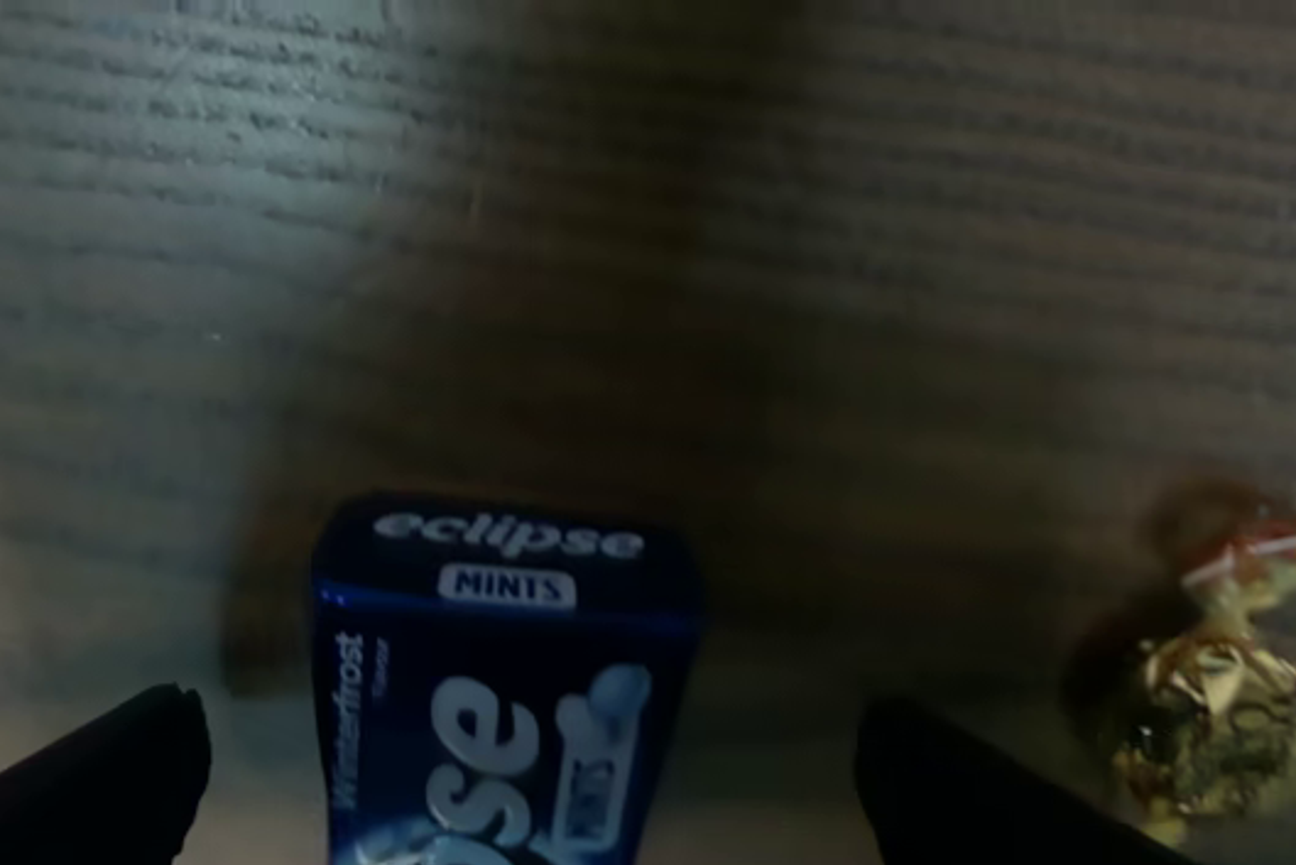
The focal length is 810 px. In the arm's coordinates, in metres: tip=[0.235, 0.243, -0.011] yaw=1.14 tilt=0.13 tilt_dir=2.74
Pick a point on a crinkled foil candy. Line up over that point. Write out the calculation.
Crinkled foil candy: pixel (1206, 699)
Going straight down, the gripper lands at: (541, 695)
Gap right in the picture ≈ 0.076 m
Gap up in the picture ≈ 0.006 m
Picture right, in the arm's axes = (cos(yaw), sin(yaw)) = (cos(1.14), sin(1.14)) = (0.418, 0.909)
Picture up, in the arm's axes = (-sin(yaw), cos(yaw)) = (-0.909, 0.418)
Move = gap right × picture right + gap up × picture up = 0.076 × (0.418, 0.909) + 0.006 × (-0.909, 0.418) = (0.026, 0.072) m
Target = tip + move = (0.235, 0.243) + (0.026, 0.072) = (0.261, 0.315) m
Distance to move = √(0.026² + 0.072²) = 0.077 m
Lined up already (within 0.02 m)? 0.077 ≥ 0.02, so no
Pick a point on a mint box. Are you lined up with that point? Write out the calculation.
Mint box: pixel (505, 662)
Going straight down, the gripper lands at: (541, 695)
Gap right in the picture ≈ -0.003 m
Gap up in the picture ≈ 0.019 m
Picture right, in the arm's axes = (cos(yaw), sin(yaw)) = (cos(1.14), sin(1.14)) = (0.418, 0.909)
Picture up, in the arm's axes = (-sin(yaw), cos(yaw)) = (-0.909, 0.418)
Move = gap right × picture right + gap up × picture up = -0.003 × (0.418, 0.909) + 0.019 × (-0.909, 0.418) = (-0.019, 0.005) m
Target = tip + move = (0.235, 0.243) + (-0.019, 0.005) = (0.216, 0.248) m
Distance to move = √((-0.019)² + 0.005²) = 0.01965 m
Lined up (within 0.02 m)? 0.01965 < 0.02, so yes
